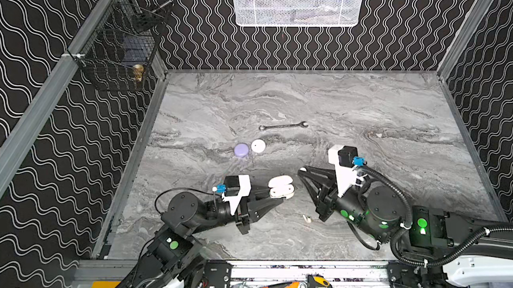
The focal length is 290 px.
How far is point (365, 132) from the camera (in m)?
1.05
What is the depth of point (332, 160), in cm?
54.9
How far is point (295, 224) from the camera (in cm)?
85.1
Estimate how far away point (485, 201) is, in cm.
89.4
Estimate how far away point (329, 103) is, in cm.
113.2
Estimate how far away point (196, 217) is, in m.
0.54
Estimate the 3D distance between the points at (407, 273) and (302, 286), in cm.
27.5
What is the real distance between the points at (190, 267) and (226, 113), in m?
0.55
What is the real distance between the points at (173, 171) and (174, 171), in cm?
0.4
